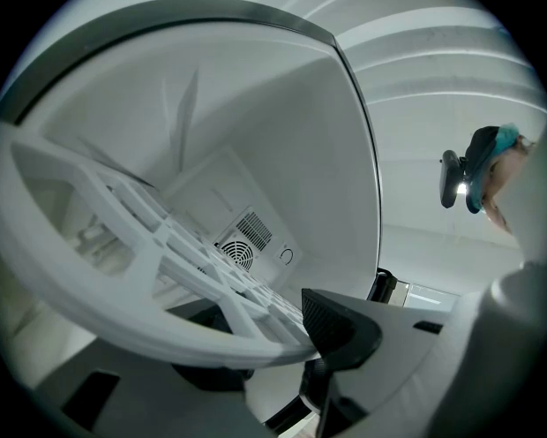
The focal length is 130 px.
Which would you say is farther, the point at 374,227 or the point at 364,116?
the point at 374,227

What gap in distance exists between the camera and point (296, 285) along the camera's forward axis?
0.322m

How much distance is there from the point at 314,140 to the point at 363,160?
0.166 feet

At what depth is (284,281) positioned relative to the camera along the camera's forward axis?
344mm

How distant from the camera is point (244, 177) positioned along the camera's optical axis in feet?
0.783

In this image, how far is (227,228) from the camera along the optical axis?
0.234 meters

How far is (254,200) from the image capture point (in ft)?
0.856

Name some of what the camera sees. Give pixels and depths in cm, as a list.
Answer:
- round vent (237, 253): 24.7 cm

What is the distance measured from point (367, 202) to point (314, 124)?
103 millimetres

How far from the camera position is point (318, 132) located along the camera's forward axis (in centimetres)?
11.0

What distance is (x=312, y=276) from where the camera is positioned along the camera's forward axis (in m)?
0.317

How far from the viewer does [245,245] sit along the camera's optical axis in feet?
0.853

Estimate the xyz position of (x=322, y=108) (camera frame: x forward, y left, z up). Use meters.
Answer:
(0.090, -0.041, 0.094)

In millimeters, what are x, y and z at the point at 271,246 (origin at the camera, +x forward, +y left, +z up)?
(306, 5, -65)

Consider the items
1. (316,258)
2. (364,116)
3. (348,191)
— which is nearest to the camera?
(364,116)

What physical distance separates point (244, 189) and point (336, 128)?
7.26 inches

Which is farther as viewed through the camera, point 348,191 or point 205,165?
point 205,165

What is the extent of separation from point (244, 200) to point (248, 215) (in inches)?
1.20
